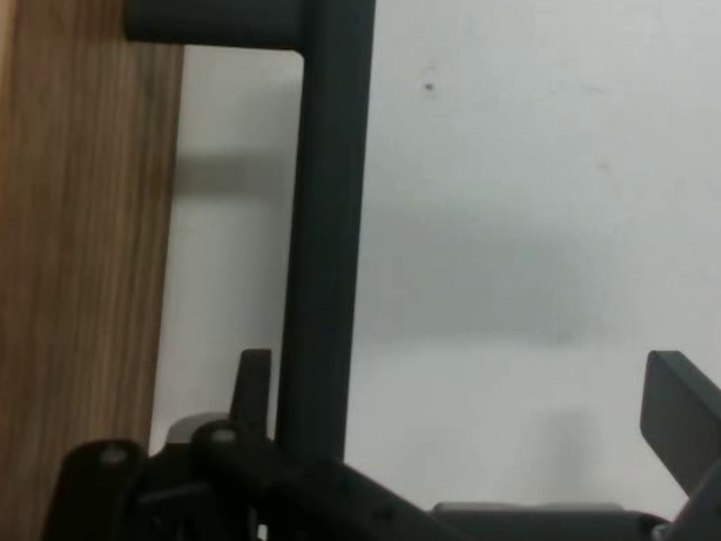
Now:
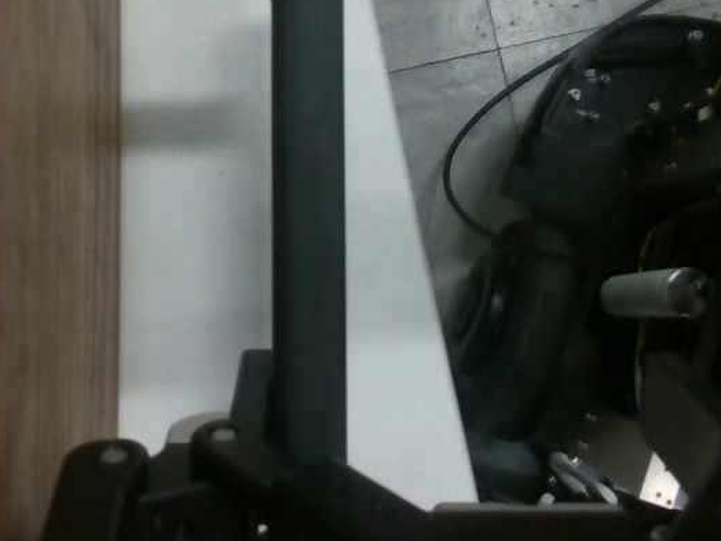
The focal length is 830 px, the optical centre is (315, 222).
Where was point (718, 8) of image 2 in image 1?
out of view
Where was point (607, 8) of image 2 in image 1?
out of view
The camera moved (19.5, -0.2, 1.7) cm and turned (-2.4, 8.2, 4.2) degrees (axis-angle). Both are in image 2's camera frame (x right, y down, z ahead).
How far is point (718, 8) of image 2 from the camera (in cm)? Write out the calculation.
In image 1: out of view, so can't triangulate
Estimated depth ≈ 86.7 cm
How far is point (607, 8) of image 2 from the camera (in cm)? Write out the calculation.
In image 1: out of view, so can't triangulate
Estimated depth ≈ 86.1 cm
